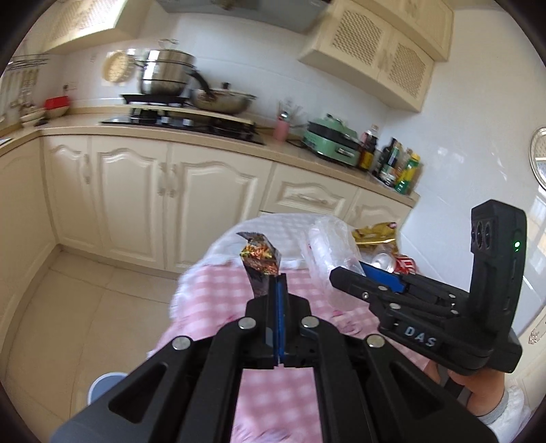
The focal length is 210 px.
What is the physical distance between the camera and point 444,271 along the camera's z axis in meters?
0.737

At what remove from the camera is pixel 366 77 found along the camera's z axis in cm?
83.9

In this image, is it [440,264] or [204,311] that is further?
[440,264]

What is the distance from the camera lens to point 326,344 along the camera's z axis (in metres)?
0.065

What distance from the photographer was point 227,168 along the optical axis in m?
0.747

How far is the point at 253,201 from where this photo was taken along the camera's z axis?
0.840 meters

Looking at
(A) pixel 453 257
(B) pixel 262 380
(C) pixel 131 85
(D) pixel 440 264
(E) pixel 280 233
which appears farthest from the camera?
(C) pixel 131 85

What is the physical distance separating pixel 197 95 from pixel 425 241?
128.3 cm

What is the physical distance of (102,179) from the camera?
2.167 feet

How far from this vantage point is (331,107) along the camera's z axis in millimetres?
1155

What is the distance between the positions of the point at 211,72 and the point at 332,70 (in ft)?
2.321

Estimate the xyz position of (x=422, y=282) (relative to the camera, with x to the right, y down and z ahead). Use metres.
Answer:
(0.132, 0.049, 0.150)

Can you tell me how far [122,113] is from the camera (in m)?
0.844

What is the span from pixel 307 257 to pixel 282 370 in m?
0.127

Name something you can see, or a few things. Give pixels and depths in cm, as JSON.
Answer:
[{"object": "dark snack wrapper", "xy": [261, 260], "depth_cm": 13.2}]

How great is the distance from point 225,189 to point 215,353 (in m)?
0.779

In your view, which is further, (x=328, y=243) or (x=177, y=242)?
(x=177, y=242)

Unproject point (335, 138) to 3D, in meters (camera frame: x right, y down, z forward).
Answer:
(0.277, -0.408, 0.867)
